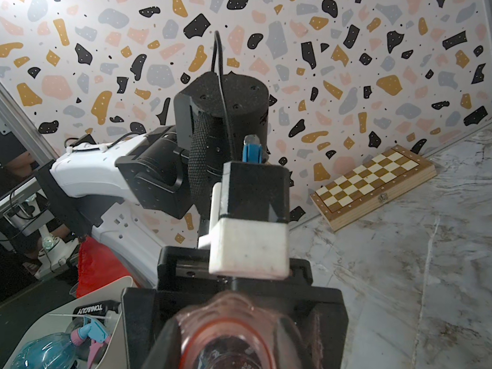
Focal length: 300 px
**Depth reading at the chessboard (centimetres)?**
66.2 cm

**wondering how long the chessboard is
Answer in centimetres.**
24.1 cm

